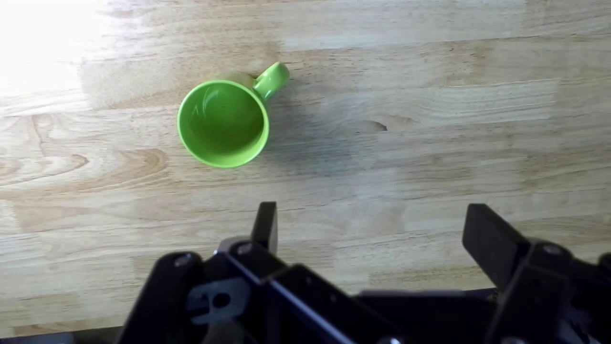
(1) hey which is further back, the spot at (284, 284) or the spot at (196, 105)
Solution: the spot at (196, 105)
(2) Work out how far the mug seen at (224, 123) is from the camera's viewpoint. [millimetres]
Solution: 423 mm
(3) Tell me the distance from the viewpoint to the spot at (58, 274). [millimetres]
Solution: 488 mm
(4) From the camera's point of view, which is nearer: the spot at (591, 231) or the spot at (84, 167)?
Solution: the spot at (84, 167)
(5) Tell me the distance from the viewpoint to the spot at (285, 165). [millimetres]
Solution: 453 mm
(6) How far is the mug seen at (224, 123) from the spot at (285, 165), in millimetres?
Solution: 93 mm
